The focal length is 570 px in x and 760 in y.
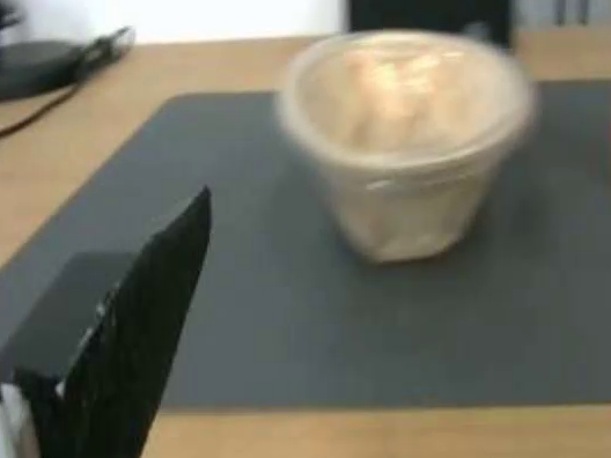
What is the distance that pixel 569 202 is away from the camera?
0.359m

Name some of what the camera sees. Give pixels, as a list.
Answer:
- beige bowl [403,137]

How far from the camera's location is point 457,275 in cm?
31.1

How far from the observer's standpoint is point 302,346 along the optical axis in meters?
0.283

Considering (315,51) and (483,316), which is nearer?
(483,316)

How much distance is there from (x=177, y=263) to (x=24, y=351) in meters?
0.034

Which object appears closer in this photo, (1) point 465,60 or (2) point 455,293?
(2) point 455,293

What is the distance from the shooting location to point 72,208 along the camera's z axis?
428 millimetres

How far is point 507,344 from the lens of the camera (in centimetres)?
26.4

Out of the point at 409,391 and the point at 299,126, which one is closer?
the point at 409,391

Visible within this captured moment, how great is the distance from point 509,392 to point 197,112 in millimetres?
412

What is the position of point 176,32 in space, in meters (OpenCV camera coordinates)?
(-0.185, -0.215, 0.855)

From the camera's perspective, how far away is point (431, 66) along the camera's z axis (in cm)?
41.3

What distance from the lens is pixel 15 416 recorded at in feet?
0.254

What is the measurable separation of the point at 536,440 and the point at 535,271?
10.3 centimetres

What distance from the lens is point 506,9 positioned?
24.54 inches

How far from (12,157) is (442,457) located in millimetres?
451

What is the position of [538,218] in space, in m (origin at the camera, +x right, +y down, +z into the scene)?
(0.151, -0.005, 0.348)
